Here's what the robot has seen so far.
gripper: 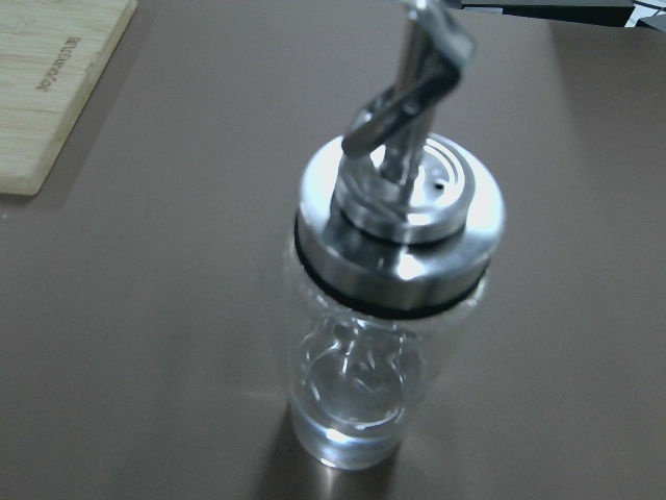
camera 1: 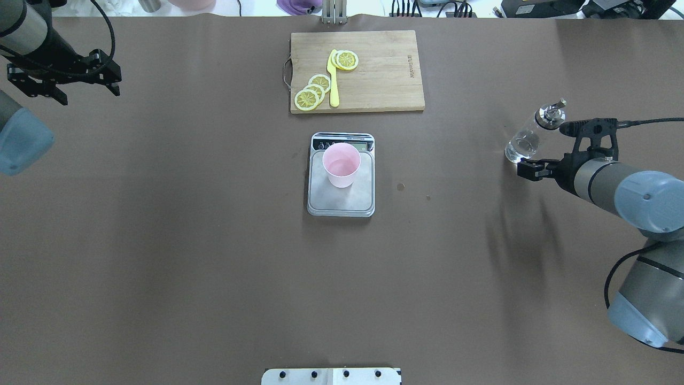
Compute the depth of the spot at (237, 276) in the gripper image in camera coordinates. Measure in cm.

29.1 cm.

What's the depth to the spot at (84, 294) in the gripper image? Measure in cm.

27.7 cm.

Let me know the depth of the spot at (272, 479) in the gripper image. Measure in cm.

22.9 cm.

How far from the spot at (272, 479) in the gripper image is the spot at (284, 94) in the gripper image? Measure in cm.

28.6 cm.

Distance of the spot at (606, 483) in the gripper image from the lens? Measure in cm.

23.9 cm.

